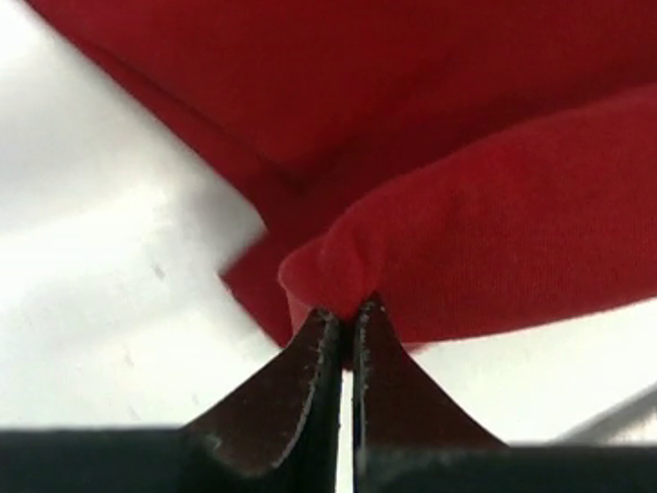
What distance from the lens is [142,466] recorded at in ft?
0.11

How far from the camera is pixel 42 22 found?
0.763ft

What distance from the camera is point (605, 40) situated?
27.9 centimetres

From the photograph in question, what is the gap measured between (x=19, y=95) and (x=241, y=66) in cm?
7.3

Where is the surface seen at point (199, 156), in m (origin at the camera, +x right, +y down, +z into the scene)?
(-0.046, -0.033, 0.260)

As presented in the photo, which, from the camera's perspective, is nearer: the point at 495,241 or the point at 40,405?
the point at 495,241

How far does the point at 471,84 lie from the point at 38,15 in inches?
6.20

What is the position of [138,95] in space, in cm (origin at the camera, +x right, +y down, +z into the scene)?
(-6.5, -5.2, 24.6)

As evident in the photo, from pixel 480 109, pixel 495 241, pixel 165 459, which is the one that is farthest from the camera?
pixel 480 109

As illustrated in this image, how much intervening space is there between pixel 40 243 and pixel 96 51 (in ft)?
0.22

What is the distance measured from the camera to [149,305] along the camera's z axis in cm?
26.9

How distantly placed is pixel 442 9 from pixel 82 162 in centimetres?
14.6

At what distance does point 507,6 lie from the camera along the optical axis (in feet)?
0.91

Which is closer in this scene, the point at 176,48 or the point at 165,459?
the point at 165,459

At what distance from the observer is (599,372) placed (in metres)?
0.37

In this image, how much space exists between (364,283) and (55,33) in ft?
0.50

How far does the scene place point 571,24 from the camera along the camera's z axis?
0.917 ft

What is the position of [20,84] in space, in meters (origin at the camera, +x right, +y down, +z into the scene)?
(-0.100, -0.053, 0.235)

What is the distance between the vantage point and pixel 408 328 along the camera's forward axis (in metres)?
0.15

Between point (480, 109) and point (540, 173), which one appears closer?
point (540, 173)

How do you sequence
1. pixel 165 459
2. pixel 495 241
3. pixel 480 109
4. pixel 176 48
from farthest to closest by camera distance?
pixel 480 109, pixel 176 48, pixel 495 241, pixel 165 459

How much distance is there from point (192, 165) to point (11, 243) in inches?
2.60

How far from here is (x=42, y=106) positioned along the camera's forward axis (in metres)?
0.24
